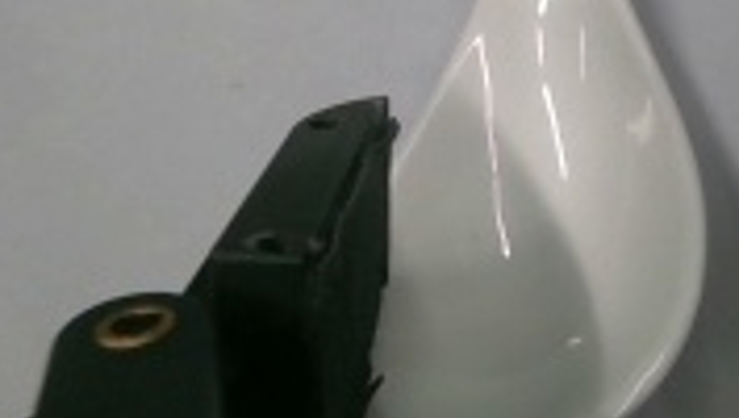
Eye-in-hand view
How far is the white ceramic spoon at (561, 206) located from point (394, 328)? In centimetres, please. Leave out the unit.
2.0
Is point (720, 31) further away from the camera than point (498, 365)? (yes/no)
Yes
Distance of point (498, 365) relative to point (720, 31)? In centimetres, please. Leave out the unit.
6.3
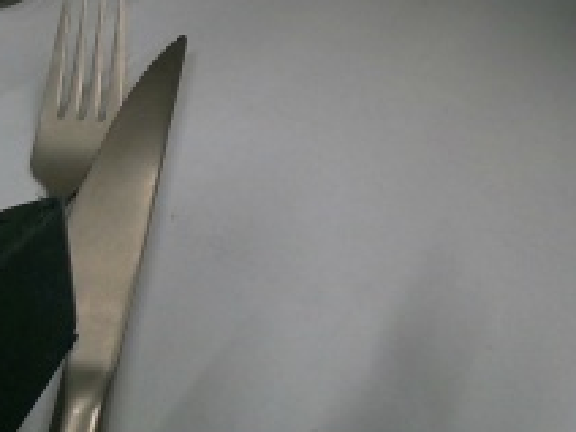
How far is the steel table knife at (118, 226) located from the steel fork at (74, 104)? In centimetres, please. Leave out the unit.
4.9
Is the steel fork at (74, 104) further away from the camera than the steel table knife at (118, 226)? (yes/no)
Yes
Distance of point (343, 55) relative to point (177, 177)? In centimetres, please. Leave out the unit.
8.7
